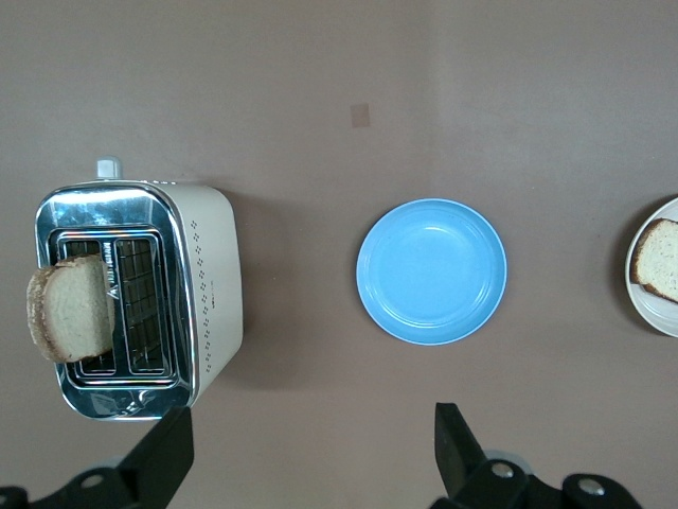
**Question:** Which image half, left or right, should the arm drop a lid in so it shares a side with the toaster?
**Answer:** Left.

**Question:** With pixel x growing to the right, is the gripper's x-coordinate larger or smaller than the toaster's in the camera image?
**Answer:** Larger.

